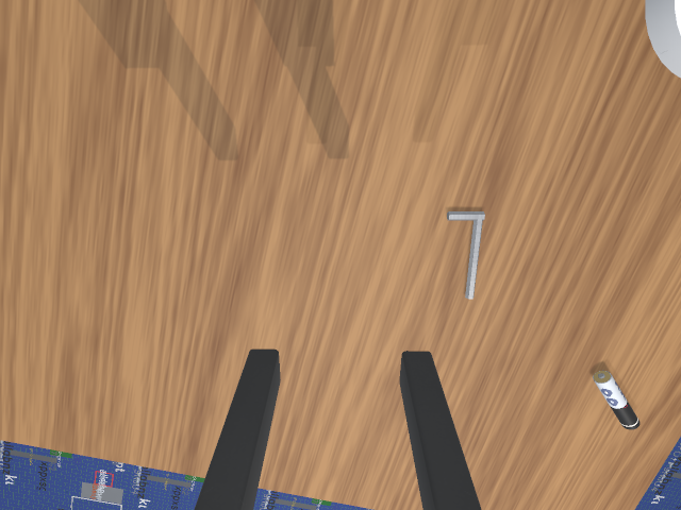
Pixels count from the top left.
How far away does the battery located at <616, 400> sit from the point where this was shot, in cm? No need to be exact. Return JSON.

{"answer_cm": 24}

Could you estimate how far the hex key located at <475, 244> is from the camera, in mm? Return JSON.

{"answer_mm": 219}

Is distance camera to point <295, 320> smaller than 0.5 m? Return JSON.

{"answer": true}

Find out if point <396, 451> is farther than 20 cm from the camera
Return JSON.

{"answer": true}

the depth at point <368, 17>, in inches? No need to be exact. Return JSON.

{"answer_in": 7}

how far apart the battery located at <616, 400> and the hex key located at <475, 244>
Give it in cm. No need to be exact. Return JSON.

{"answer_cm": 14}

